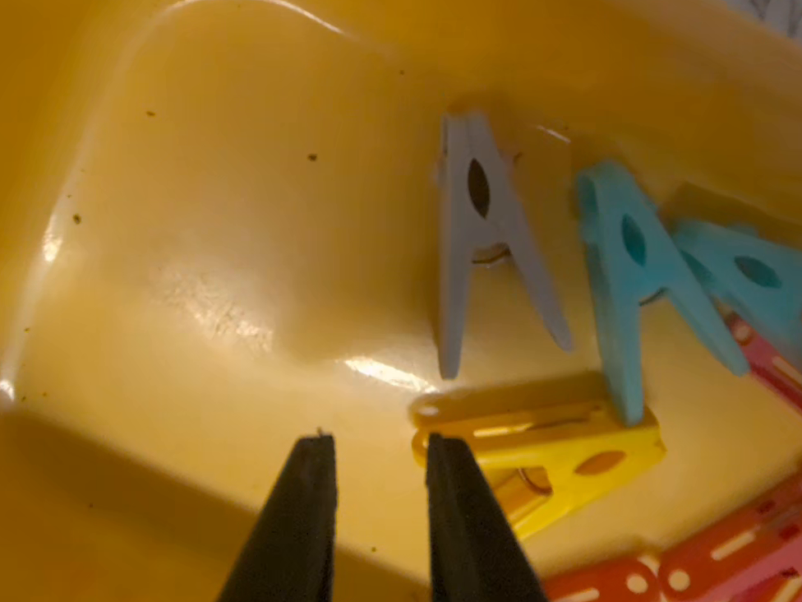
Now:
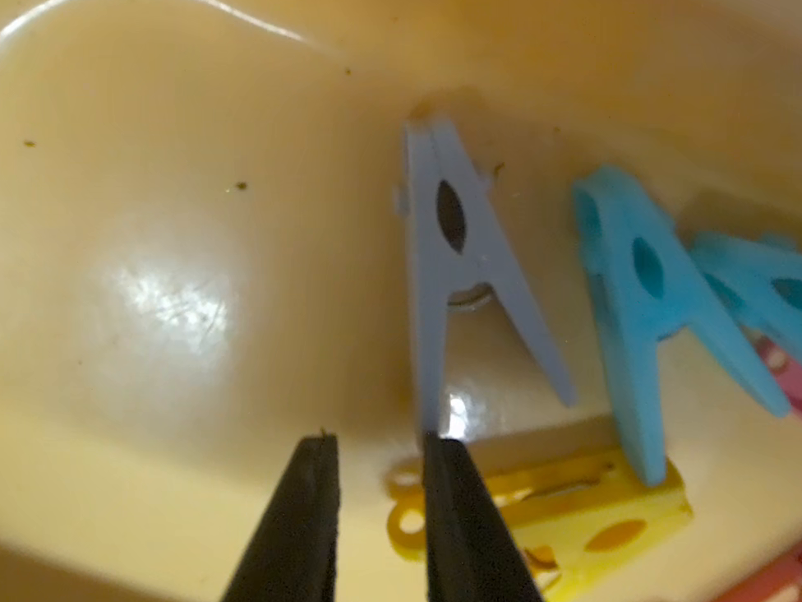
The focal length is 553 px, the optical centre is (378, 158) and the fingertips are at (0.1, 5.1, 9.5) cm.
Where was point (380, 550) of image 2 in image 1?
[403, 460]
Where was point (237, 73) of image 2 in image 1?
[316, 69]
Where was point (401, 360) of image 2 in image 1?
[431, 303]
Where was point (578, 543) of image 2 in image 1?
[569, 466]
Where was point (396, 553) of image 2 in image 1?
[416, 462]
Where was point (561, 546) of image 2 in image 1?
[554, 468]
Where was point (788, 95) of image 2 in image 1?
[756, 112]
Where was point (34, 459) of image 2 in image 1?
[128, 370]
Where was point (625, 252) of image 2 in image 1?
[616, 228]
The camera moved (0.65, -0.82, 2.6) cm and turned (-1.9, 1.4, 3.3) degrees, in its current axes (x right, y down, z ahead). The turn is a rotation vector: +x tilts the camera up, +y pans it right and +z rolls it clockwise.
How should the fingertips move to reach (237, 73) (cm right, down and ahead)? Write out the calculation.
In image 1: (316, 69)
Lens distortion: small
Without the rotation = (316, 69) rotated by (1.9, -1.4, -3.3) degrees = (296, 54)
Shift in x = 296 - 237 = 59 px
Pixels from centre = 296 - 378 = -82 px
Depth = (focal length * move right - pixels from centre * move ahead) / shift = (553 * 0.65 - (-82) * 2.6) / 59 = (359.45 - (-213.2)) / 59 = 572.65 / 59 = 9.7 cm
Right of the camera = (x - centre x) * depth / focal length = (237 - 378) * 9.7 / 553 = -2.5 cm
Down from the camera = (y - centre y) * depth / focal length = (73 - 158) * 9.7 / 553 = -1.5 cm
Offset = (right, down, depth) - fingertips = (-2.5, -1.5, 9.7) - (0.1, 5.1, 9.5) = (-2.6, -6.6, 0.2) cm
If I closed now, would that point be between the fingertips? no
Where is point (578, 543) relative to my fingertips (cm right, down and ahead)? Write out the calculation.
In image 1: (569, 466)
Lens distortion: small
Without the rotation = (569, 466) rotated by (1.9, -1.4, -3.3) degrees = (567, 429)
Shift in y = 429 - 543 = -114 px
Pixels from centre = 429 - 158 = 271 px
Depth = (focal length * move down - pixels from centre * move ahead) / shift = (553 * (-0.82) - 271 * 2.6) / (-114) = (-453.46 - 704.6) / (-114) = -1158.06 / (-114) = 10.2 cm
Right of the camera: about 3.7 cm
Down from the camera: about 6.6 cm
Offset = (right, down, depth) - fingertips = (3.7, 6.6, 10.2) - (0.1, 5.1, 9.5) = (3.6, 1.5, 0.7) cm
If I closed now, would that point be between the fingertips? maybe
